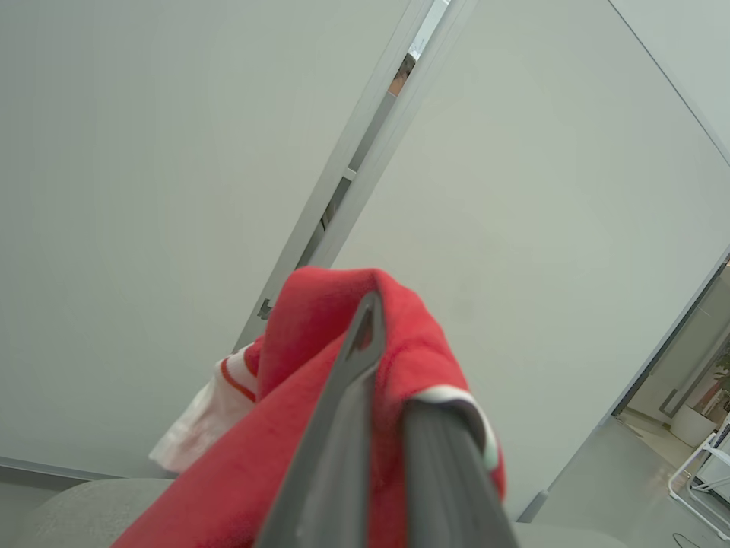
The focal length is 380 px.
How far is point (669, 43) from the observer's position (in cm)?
69.4

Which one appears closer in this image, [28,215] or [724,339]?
[28,215]

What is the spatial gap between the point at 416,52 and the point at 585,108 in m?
0.358

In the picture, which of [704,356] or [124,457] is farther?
[704,356]

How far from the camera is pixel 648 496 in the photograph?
219.8 cm

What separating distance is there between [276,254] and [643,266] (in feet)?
2.839

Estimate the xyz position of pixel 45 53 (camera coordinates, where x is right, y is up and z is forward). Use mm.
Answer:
(-391, 269, 441)

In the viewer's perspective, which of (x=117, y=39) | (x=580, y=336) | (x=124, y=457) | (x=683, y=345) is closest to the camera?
(x=117, y=39)

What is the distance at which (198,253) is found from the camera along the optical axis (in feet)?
1.933

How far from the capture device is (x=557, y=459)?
1.074 m

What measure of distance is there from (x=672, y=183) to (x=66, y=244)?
46.22 inches

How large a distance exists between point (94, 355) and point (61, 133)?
33.8 cm

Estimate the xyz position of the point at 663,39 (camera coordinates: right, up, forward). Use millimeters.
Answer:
(584, 460, 686)

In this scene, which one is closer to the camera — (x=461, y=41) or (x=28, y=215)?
(x=28, y=215)

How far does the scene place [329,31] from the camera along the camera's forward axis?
1.710 feet

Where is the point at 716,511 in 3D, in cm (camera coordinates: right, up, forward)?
(235.8, -159.7, 231.8)

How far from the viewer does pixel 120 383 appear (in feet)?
2.059

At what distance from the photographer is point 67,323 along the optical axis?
0.569 metres

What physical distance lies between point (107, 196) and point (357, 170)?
367 mm

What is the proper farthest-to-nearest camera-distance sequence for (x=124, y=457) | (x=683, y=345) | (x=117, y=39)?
(x=683, y=345) → (x=124, y=457) → (x=117, y=39)

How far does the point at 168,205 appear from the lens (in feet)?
1.804

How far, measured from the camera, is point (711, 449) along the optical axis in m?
2.326

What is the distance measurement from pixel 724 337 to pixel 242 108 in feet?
16.361
